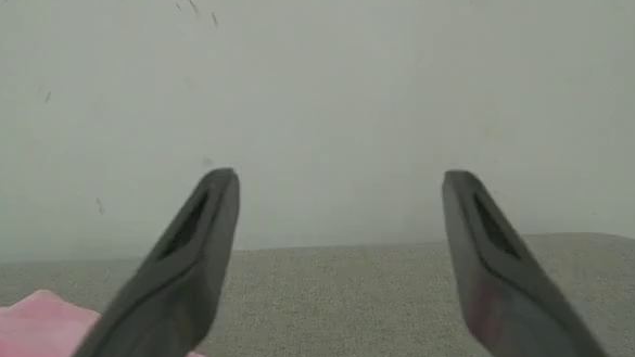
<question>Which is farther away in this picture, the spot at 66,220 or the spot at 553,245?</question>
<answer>It's the spot at 66,220.</answer>
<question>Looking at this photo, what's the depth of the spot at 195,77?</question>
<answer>About 21.2 in from the camera.</answer>
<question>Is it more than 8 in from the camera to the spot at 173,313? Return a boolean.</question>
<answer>False</answer>
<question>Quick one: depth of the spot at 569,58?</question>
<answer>Depth: 20.5 in.</answer>
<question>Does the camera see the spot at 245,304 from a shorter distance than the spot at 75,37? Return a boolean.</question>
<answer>True</answer>
